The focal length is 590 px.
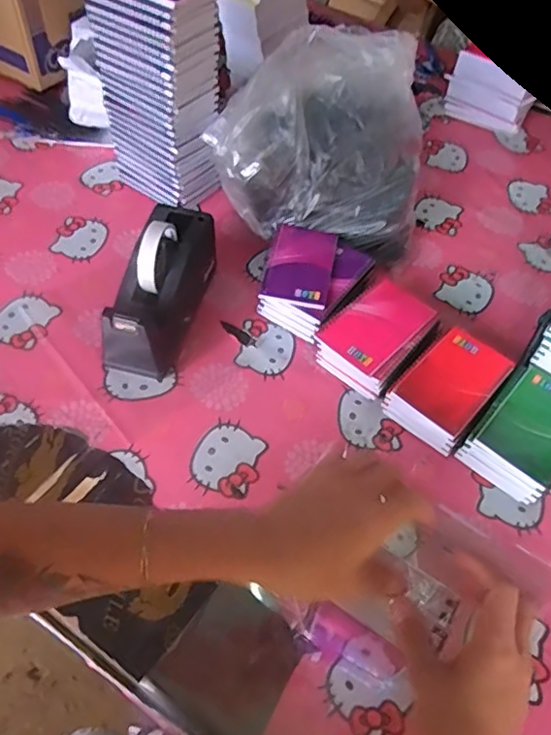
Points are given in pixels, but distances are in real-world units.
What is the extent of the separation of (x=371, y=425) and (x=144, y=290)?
302 mm

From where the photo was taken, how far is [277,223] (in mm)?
793

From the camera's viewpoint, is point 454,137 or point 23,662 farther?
point 23,662

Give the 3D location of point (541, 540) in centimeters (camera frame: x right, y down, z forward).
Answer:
(27.0, 17.5, 59.5)

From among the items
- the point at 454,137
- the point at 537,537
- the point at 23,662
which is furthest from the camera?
the point at 23,662

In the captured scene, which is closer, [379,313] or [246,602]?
[246,602]

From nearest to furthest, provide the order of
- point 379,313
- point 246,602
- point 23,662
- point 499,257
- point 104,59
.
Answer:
1. point 246,602
2. point 379,313
3. point 104,59
4. point 499,257
5. point 23,662

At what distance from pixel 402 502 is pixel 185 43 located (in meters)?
0.59

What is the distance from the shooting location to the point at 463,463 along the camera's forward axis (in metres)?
0.64

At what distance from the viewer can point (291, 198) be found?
0.77 m

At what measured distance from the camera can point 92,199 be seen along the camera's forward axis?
89.7 cm

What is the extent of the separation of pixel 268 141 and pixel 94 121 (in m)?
0.40

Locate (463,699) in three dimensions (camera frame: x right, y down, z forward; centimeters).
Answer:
(11.3, 19.9, 35.2)

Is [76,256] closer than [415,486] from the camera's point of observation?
No

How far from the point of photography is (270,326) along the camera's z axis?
2.465 ft

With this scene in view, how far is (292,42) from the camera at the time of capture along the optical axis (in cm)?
71.9

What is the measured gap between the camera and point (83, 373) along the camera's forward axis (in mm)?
692

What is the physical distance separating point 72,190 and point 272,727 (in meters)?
0.78

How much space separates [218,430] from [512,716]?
0.40m

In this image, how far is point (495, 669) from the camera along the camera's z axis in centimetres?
35.3

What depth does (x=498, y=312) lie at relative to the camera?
0.79 m

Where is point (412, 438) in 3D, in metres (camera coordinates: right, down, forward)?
(0.155, 0.080, 0.662)

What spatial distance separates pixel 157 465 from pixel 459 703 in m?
0.38
